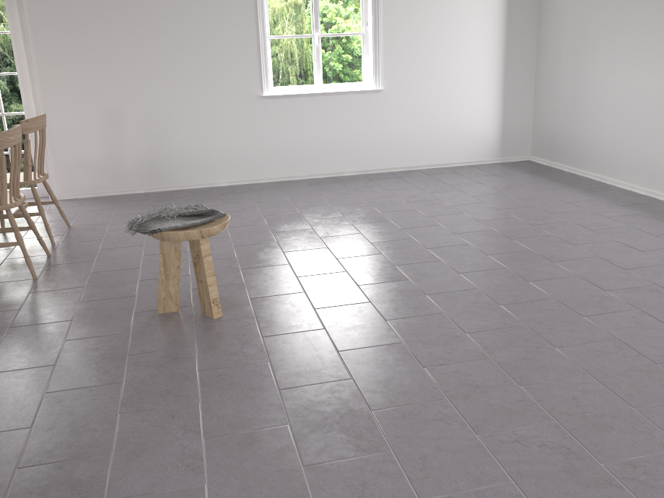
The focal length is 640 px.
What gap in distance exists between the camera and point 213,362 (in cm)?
277

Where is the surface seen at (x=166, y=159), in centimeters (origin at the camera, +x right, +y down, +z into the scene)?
(-161, -86, 620)

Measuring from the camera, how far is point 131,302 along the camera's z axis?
11.4 feet

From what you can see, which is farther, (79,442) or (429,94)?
(429,94)

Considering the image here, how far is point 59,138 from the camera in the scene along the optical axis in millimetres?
5918

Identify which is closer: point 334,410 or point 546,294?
point 334,410

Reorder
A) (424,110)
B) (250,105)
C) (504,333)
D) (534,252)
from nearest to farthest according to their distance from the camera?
(504,333) < (534,252) < (250,105) < (424,110)

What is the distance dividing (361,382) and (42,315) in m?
1.83

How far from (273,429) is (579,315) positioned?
1673mm

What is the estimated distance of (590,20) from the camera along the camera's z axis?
19.1 ft

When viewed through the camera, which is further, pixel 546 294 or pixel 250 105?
pixel 250 105

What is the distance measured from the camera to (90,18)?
5.69 m

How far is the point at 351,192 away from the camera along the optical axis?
589 centimetres

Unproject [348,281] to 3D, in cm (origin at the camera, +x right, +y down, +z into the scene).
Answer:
(9, 18, 367)

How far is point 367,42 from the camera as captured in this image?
6.50m

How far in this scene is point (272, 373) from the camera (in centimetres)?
266

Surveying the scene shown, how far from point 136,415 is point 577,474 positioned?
1.54m

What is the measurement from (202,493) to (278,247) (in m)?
2.51

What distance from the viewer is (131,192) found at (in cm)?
621

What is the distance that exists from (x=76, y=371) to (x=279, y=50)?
4427mm

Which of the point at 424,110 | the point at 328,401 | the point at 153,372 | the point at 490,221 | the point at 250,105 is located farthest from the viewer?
the point at 424,110

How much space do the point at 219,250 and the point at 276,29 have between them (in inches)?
115

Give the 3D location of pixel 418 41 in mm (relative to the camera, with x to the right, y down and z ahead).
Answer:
(868, -2088, 6438)
